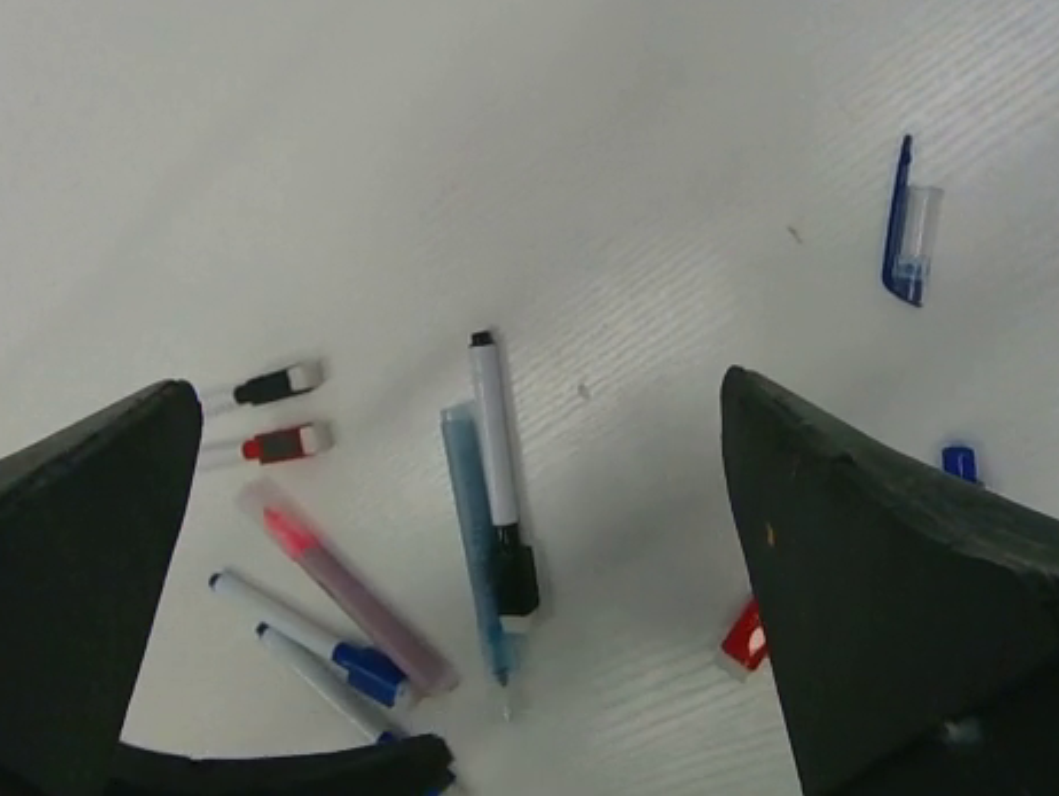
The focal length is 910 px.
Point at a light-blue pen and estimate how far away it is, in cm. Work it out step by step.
Position in the image: (461, 432)
Edges: (455, 407), (510, 715)
Size in pixels = sqrt((510 - 455)^2 + (715 - 407)^2) = 313 px
Physical size ≈ 11.8 cm
Distance from the camera = focal length * physical size / size in pixels = 910 * 11.8 / 313 = 34.3 cm
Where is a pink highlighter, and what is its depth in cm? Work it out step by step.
Position in the image: (267, 503)
Edges: (248, 485), (445, 689)
Size in pixels = sqrt((445 - 248)^2 + (689 - 485)^2) = 284 px
Physical size ≈ 11.9 cm
Distance from the camera = focal length * physical size / size in pixels = 910 * 11.9 / 284 = 38.1 cm
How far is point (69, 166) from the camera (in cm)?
43.4
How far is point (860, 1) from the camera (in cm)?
27.5
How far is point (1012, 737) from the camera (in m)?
0.067
